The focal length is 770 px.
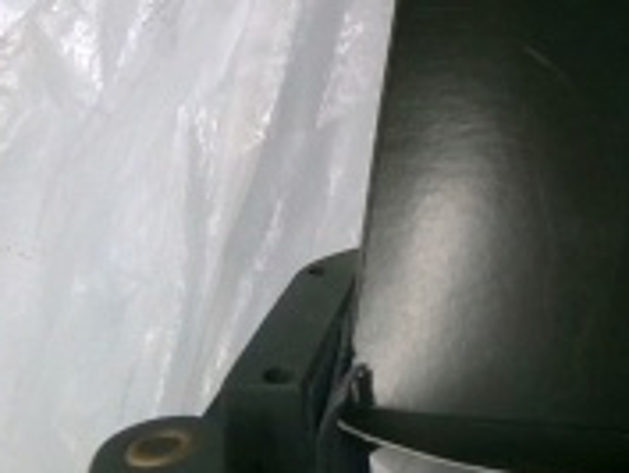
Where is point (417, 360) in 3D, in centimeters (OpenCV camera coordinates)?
(1.1, 1.3, 8.0)

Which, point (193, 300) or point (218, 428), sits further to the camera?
point (193, 300)

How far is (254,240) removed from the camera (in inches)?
6.69

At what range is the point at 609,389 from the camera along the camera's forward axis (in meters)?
0.074

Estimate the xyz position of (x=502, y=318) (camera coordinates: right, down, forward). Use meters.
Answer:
(0.020, 0.009, 0.080)

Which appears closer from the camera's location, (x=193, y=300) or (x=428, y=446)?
(x=428, y=446)

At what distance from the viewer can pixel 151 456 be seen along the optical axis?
2.82 inches

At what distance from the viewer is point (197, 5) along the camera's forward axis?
195 millimetres

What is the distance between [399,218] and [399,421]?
2.3 cm

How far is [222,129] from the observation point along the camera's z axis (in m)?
0.181

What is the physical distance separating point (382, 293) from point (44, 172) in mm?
120

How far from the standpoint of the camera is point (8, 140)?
18.9 centimetres

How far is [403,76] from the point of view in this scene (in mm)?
95

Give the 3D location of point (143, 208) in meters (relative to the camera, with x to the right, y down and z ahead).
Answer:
(-0.035, -0.006, 0.177)

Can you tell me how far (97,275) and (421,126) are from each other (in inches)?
3.96

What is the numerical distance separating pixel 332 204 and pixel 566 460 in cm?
10.2

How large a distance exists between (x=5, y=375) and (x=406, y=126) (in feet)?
0.361

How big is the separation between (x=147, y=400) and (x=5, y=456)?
0.028 m

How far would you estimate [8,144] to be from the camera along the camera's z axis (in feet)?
0.618

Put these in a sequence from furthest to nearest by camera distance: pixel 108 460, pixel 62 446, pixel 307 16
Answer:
pixel 307 16
pixel 62 446
pixel 108 460

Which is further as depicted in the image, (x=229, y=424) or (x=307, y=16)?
(x=307, y=16)

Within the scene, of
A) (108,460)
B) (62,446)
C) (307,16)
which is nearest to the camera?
(108,460)

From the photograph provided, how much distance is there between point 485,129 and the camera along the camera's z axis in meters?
0.089
